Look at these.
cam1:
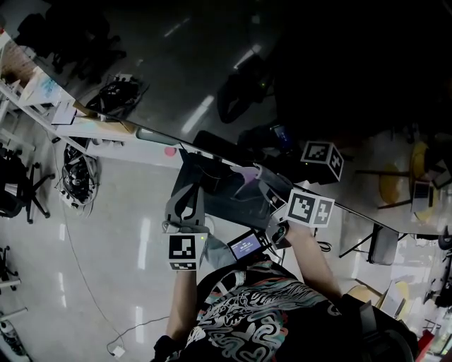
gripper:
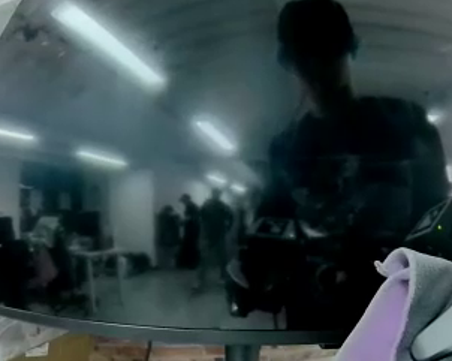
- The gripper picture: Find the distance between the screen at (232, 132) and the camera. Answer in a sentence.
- The range from the camera to the screen at (232, 132) is 232mm.
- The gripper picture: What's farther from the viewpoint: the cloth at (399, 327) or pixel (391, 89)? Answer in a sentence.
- Of the cloth at (399, 327) and pixel (391, 89), the one farther from the camera is pixel (391, 89).
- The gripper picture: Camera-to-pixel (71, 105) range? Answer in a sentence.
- From where the picture was taken, pixel (71, 105) is about 262mm away.
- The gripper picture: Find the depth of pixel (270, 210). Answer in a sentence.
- The distance from the camera to pixel (270, 210) comes out to 211mm.
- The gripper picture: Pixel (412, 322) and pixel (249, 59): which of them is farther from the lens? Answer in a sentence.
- Of the two, pixel (412, 322) and pixel (249, 59), the farther is pixel (249, 59).
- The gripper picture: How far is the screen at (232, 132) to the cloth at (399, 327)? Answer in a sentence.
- The distance separating the screen at (232, 132) and the cloth at (399, 327) is roughly 228mm.
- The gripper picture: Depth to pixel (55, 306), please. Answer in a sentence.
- The distance between the lens and pixel (55, 306) is 210mm.
